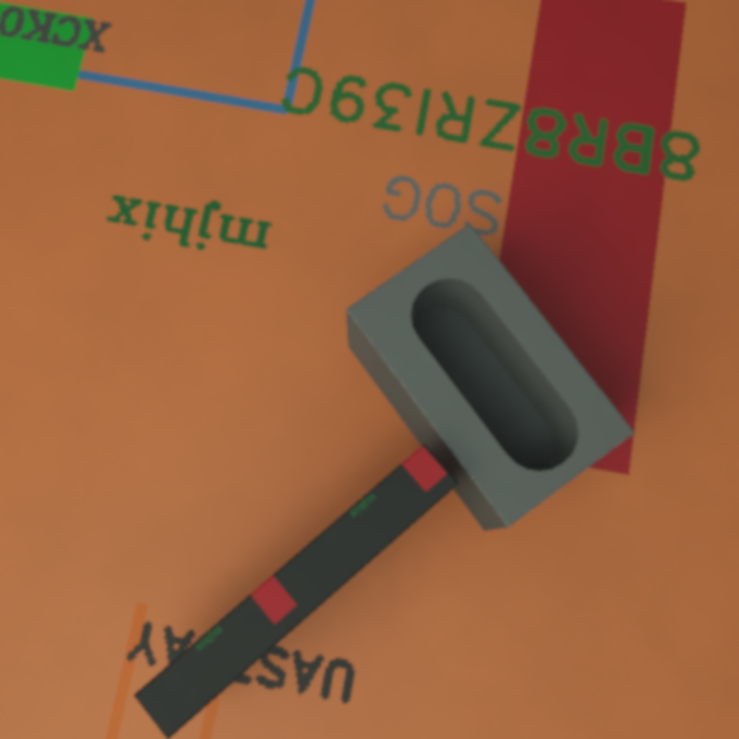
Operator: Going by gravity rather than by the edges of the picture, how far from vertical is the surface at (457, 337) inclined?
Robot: 90°
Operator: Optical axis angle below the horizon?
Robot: 78°
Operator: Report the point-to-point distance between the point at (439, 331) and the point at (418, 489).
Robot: 7 cm
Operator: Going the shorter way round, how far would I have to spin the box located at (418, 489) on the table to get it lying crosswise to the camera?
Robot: 41°
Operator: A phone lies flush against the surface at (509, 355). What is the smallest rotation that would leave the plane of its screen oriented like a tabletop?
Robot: 90°
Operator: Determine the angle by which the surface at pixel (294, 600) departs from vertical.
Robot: 90°
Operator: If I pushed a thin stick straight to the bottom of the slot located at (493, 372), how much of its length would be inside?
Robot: 3 cm
